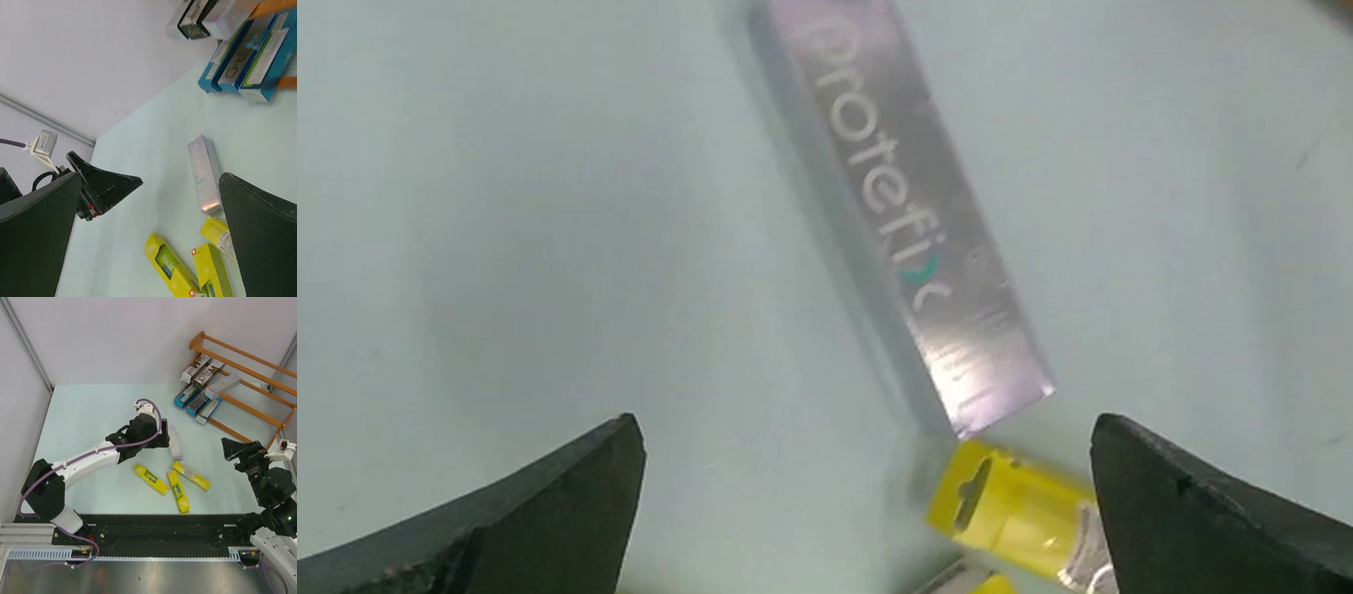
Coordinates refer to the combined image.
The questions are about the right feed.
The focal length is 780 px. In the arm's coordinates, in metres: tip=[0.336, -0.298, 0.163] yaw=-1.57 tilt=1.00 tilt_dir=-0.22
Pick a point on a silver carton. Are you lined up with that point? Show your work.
Silver carton: at (906, 189)
Spot straight below the gripper: (745, 424)
Offset right in the image: about 0.051 m
Offset up in the image: about 0.083 m
Image right, in the arm's axes = (cos(yaw), sin(yaw)) = (cos(-1.57), sin(-1.57)) = (0.001, -1.000)
Image up, in the arm's axes = (-sin(yaw), cos(yaw)) = (1.000, 0.001)
Move = offset right * image right + offset up * image up = 0.051 * (0.001, -1.000) + 0.083 * (1.000, 0.001) = (0.083, -0.051) m
New position = tip + move = (0.336, -0.298) + (0.083, -0.051) = (0.419, -0.349) m
Distance to move = sqrt(0.083^2 + (-0.051)^2) = 0.097 m
Lined up (within 0.02 m)? 0.097 >= 0.02, so no
